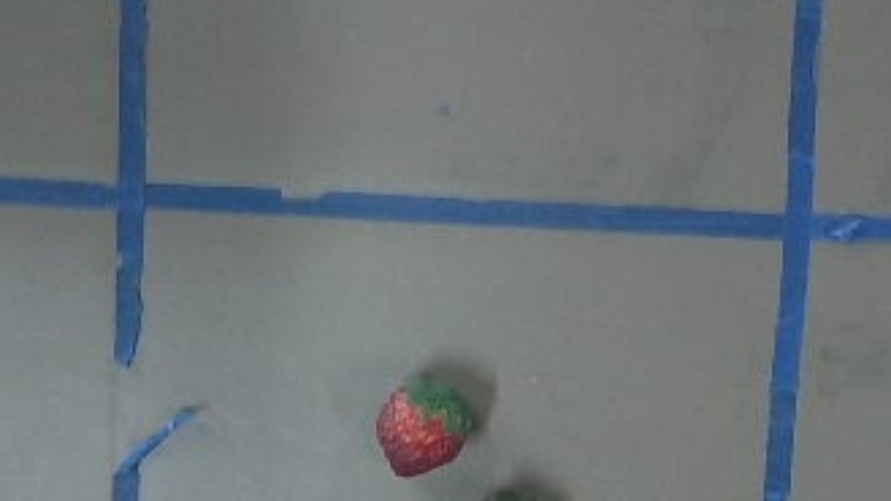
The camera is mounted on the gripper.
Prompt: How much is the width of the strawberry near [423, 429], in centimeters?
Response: Probably around 3.4 centimeters.

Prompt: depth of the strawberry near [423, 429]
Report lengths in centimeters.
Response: Depth: 43.8 centimeters.

